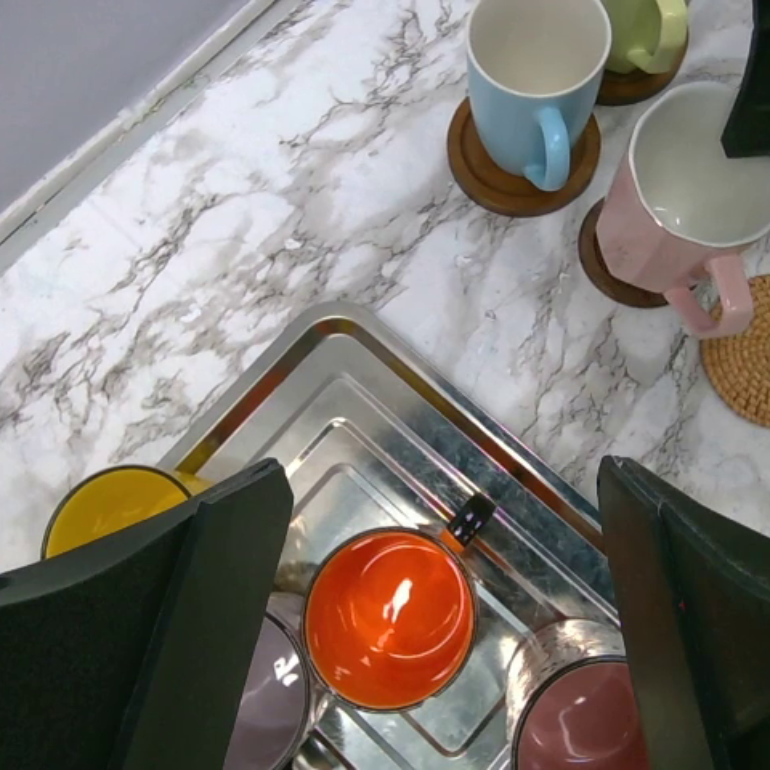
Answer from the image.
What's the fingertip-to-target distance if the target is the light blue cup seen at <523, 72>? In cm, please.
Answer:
35.8 cm
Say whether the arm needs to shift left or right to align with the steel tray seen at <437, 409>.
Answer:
Left
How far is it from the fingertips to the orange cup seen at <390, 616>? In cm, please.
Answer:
24.0 cm
